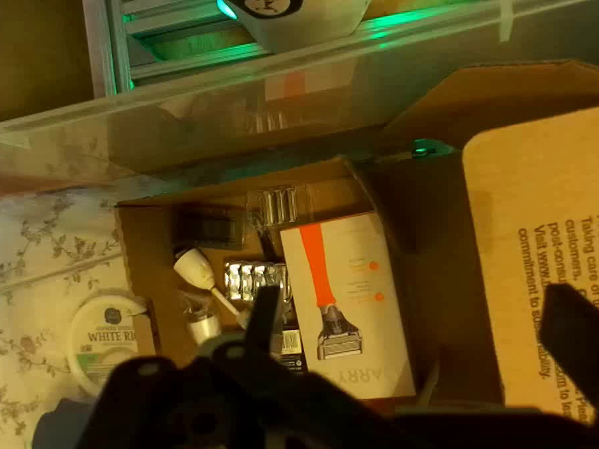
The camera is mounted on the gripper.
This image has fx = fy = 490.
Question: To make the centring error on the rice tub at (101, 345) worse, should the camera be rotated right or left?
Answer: right

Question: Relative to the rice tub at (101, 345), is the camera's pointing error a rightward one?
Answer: yes

